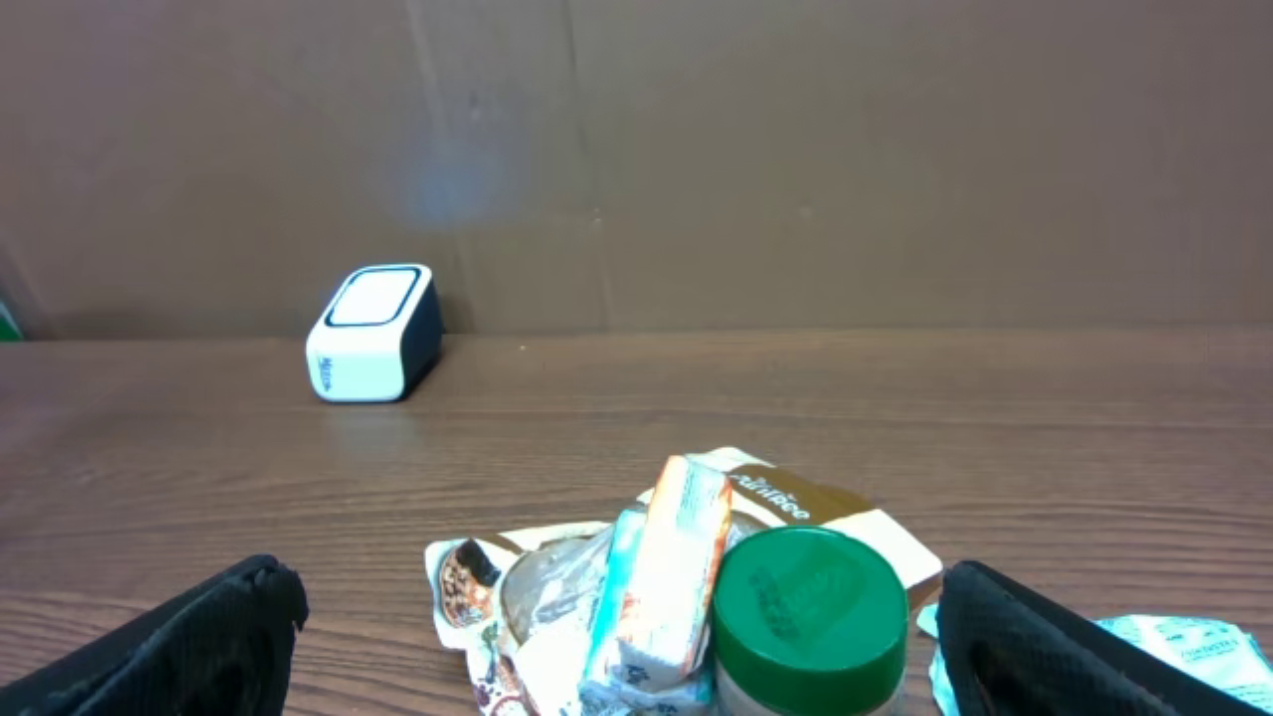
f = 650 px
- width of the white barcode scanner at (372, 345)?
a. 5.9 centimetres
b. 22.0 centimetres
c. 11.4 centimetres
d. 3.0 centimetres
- c.
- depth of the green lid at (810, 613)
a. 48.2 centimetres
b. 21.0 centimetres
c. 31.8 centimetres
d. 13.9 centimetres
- b.
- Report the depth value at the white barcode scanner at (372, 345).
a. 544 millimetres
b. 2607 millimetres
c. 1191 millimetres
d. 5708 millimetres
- a.
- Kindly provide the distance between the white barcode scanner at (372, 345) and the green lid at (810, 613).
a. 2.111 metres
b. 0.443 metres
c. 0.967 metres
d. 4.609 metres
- b.
